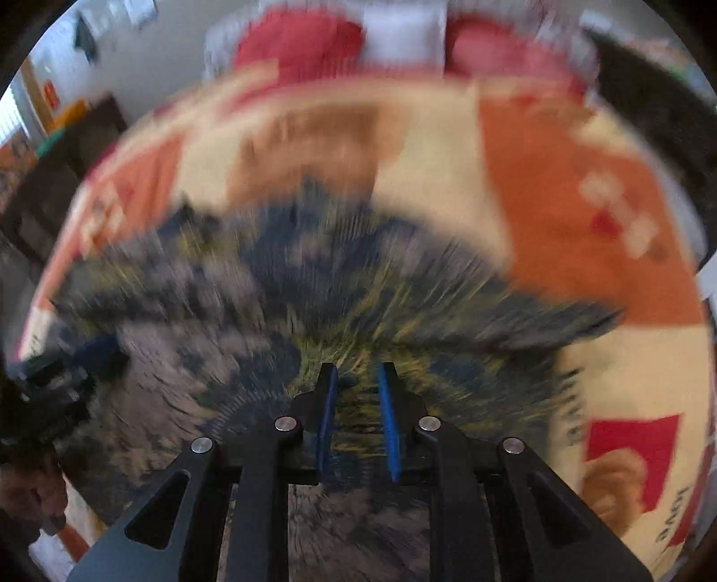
Input: Find the distance between the point at x=442, y=291 and the point at x=519, y=444. Report lengths in m. Answer in a sentence.
Output: The straight-line distance between the point at x=442, y=291 and the point at x=519, y=444 is 0.10 m.
Input: How much more remote from the camera is the point at x=442, y=291 than the point at x=171, y=481, in m? Answer in a sentence.
Output: Behind the point at x=171, y=481, at a greater camera distance, sits the point at x=442, y=291, by 0.11 m.
Input: Can you tell me which is farther away, the point at x=235, y=259 or the point at x=519, y=444? Answer in a sentence.
Output: For the point at x=235, y=259 versus the point at x=519, y=444, the deeper object is the point at x=235, y=259.
Input: I want to know how far the point at x=182, y=185 is from the point at x=301, y=156. Report lengths in m. Answer in a sentence.
Output: The distance from the point at x=182, y=185 to the point at x=301, y=156 is 0.15 m.
Input: How much farther off is the point at x=182, y=185 than the point at x=301, y=156, in m? Answer in a sentence.
Output: Along the optical axis, the point at x=182, y=185 is offset behind the point at x=301, y=156 by 0.03 m.
Input: How far does the point at x=221, y=207 lie from the point of view of this shot, in m? Answer in a sentence.
Output: The distance between the lens and the point at x=221, y=207 is 0.22 m.
